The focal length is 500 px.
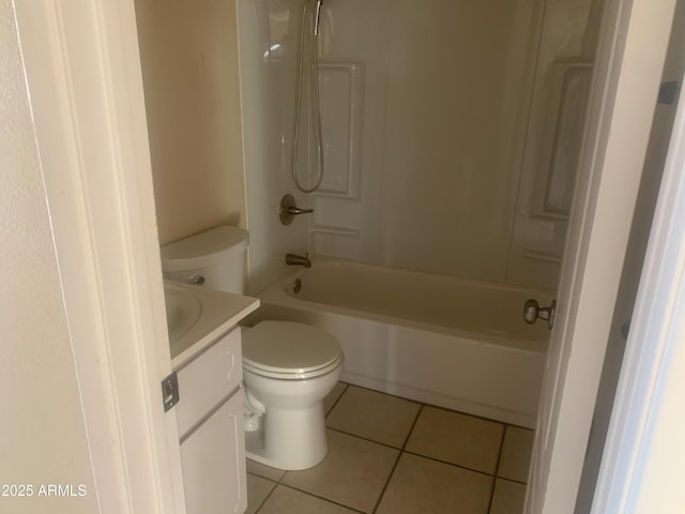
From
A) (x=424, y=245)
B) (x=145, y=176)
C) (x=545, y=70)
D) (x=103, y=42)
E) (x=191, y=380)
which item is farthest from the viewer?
(x=424, y=245)

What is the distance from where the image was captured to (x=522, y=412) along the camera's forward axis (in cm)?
217

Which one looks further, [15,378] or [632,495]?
[15,378]

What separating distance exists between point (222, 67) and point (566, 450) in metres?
1.83

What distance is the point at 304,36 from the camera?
2555 mm

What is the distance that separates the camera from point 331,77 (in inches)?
109

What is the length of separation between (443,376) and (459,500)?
56cm

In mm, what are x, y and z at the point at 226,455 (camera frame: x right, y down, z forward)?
(-327, 559, 1419)

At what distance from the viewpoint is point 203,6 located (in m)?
1.89

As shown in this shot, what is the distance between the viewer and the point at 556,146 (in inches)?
97.0

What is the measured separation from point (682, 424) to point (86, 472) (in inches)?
35.3

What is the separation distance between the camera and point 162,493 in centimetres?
90

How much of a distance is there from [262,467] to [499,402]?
1034mm

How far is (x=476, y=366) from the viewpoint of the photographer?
217 cm

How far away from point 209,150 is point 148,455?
4.70ft

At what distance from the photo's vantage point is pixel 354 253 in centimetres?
306

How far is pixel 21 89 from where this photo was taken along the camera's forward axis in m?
0.65

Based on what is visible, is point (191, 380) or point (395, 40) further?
point (395, 40)

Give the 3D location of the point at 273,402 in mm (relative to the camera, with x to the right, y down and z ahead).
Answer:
(-255, 535, 1861)

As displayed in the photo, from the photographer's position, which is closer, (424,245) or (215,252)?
(215,252)

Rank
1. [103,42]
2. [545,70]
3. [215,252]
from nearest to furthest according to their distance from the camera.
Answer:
[103,42] < [215,252] < [545,70]

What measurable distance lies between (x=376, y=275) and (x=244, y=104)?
48.5 inches

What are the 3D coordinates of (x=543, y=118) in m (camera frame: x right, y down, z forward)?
(0.98, -0.68, 2.46)
